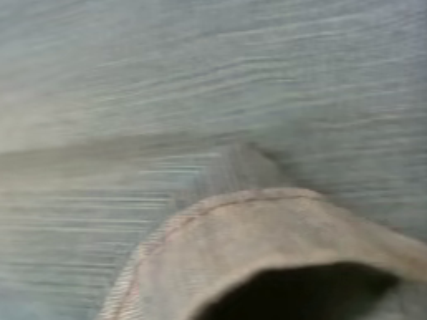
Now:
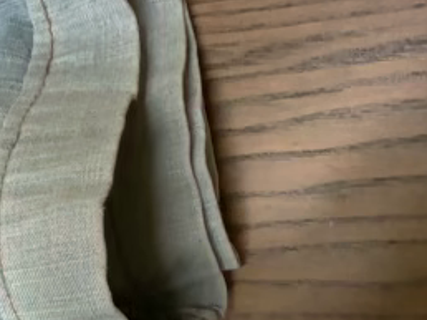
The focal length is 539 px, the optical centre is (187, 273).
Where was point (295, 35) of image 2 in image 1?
out of view
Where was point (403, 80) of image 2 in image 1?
out of view
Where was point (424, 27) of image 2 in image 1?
out of view
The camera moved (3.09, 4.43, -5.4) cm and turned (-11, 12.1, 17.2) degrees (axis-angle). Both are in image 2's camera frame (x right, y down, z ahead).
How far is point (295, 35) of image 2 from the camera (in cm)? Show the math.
In image 1: out of view, so can't triangulate
Estimated depth ≈ 15.8 cm
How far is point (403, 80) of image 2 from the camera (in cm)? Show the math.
In image 1: out of view, so can't triangulate
Estimated depth ≈ 15.1 cm
